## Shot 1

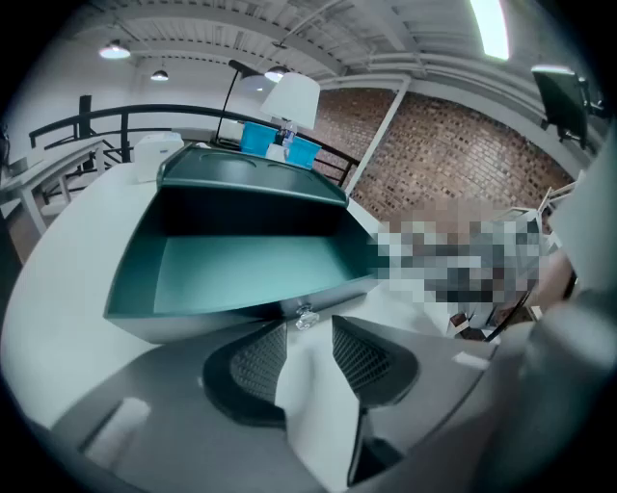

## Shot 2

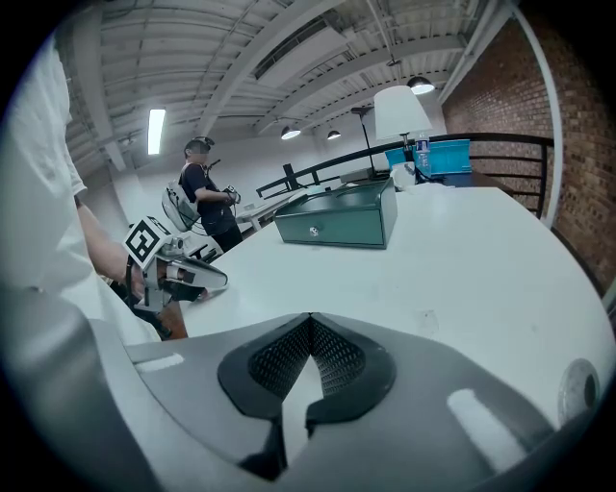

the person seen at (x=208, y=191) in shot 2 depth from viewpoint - 1006 mm
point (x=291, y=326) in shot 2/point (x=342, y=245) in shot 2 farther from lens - point (x=342, y=245) in shot 2
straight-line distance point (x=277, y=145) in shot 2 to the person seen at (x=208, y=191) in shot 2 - 4162 mm
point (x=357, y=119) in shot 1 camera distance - 2096 mm
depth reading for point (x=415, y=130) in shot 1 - 1378 mm
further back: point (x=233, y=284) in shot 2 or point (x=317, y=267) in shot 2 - point (x=233, y=284) in shot 2
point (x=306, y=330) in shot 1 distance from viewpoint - 122 mm
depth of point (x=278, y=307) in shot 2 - 183 mm
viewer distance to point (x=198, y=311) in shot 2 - 218 mm
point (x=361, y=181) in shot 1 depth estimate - 2145 mm
